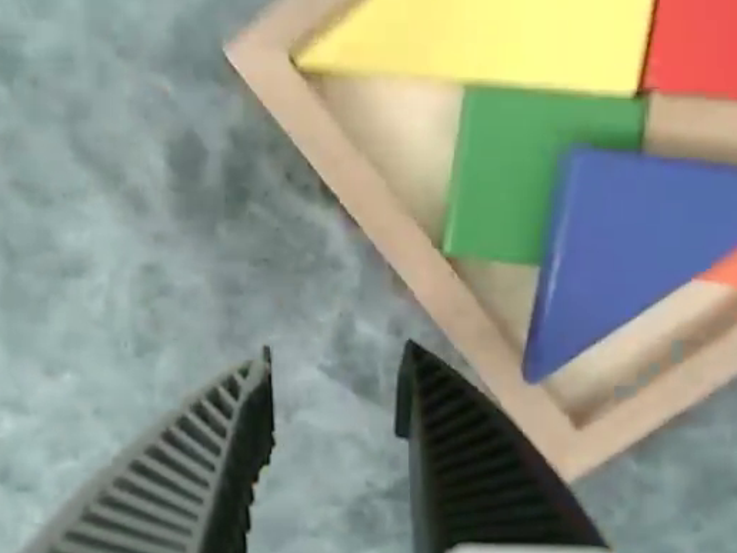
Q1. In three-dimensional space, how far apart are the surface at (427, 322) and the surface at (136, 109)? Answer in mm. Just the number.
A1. 77

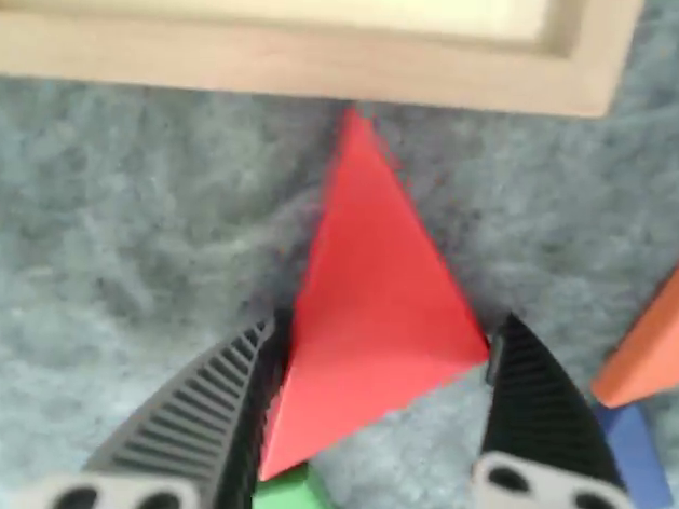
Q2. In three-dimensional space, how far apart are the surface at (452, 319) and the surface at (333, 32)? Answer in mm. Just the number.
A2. 68

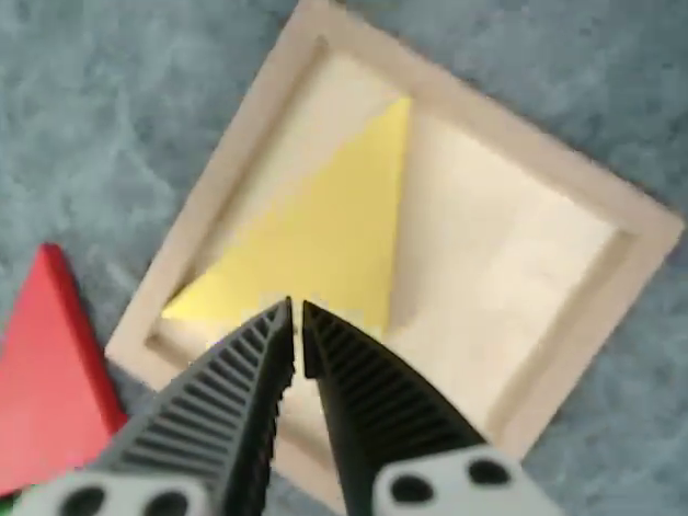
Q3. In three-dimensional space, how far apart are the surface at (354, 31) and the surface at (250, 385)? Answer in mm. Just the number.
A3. 93

